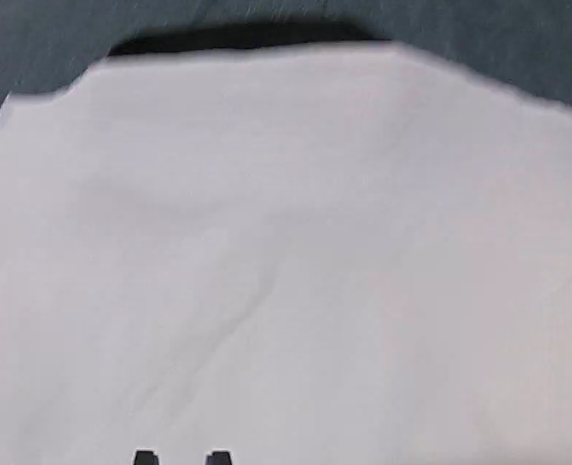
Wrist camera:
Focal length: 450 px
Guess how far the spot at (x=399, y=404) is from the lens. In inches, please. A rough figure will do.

7 in

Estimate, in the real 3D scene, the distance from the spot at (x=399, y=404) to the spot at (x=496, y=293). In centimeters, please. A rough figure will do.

7 cm

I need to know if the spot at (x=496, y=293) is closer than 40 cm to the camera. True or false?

true

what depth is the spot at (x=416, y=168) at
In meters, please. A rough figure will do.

0.24 m

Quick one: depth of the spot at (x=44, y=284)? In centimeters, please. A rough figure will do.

23 cm

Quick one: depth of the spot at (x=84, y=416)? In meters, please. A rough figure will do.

0.18 m

